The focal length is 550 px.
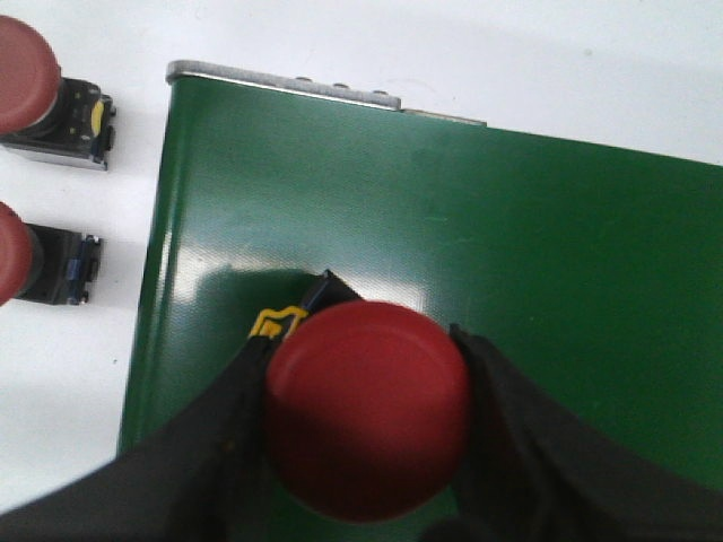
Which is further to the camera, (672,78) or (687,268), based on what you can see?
(672,78)

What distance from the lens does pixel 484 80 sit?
11.01 inches

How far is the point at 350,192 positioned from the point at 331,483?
112 millimetres

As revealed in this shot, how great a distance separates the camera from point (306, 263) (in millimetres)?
189

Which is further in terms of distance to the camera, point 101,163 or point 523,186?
point 101,163

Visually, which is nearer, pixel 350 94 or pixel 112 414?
pixel 350 94

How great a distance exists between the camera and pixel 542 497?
74mm

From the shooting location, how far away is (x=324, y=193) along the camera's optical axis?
192 millimetres

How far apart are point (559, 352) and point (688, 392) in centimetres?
5.2

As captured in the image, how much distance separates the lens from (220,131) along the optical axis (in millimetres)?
188

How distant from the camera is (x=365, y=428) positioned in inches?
3.96

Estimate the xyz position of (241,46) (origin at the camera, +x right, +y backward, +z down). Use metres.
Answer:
(-0.057, -0.262, -0.093)

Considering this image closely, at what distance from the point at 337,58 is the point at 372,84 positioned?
2.1 centimetres

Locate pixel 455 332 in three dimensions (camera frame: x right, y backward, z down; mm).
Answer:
(21, -124, 19)

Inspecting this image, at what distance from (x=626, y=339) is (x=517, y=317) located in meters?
0.042

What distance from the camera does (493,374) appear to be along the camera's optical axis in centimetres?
10.2

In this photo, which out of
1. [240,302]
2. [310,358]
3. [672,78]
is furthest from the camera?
[672,78]

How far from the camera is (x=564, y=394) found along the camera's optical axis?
198mm

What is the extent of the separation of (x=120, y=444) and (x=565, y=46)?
27.0cm

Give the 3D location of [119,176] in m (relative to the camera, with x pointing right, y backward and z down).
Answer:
(-0.108, -0.247, -0.031)

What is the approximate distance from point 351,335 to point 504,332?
10.8 cm

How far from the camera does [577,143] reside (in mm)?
207

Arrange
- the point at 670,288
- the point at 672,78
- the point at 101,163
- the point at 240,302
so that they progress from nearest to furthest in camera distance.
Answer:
the point at 240,302 → the point at 670,288 → the point at 101,163 → the point at 672,78
